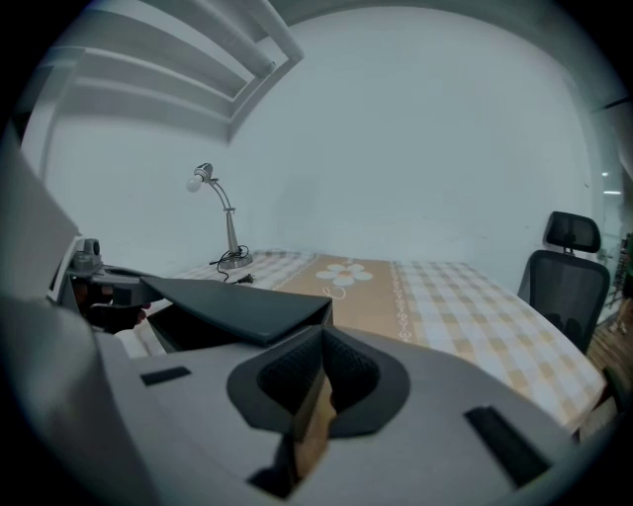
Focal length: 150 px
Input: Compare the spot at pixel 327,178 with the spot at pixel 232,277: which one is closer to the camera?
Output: The spot at pixel 232,277 is the nearer one.
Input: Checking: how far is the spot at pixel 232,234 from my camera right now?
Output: Around 594 mm.
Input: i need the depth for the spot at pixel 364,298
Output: Around 322 mm.
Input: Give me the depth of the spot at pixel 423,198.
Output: About 484 mm from the camera.
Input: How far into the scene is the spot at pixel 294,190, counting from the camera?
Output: 652 mm from the camera.
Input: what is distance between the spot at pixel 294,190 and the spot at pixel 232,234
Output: They're about 341 mm apart.
